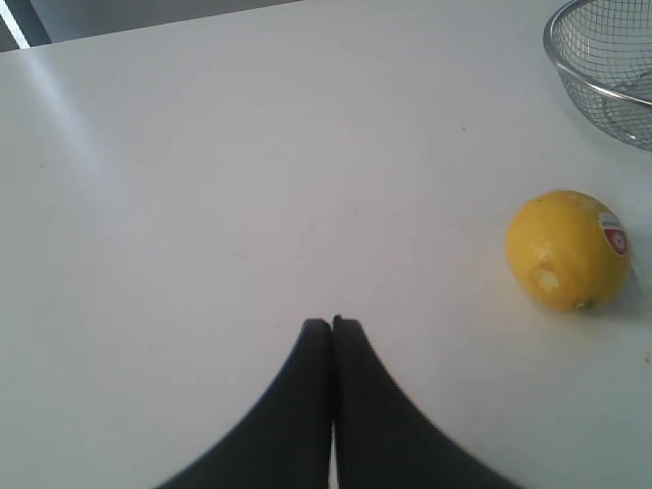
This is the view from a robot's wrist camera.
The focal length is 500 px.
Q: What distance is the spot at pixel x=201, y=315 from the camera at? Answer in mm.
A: 299 mm.
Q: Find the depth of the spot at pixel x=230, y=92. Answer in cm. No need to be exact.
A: 50 cm.
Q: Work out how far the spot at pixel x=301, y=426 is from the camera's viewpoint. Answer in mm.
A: 74 mm.
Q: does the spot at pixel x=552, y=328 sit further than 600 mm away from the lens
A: Nope.
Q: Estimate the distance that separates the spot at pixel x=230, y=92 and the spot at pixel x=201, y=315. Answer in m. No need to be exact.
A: 0.27 m.
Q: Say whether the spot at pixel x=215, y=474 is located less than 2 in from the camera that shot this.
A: Nope.
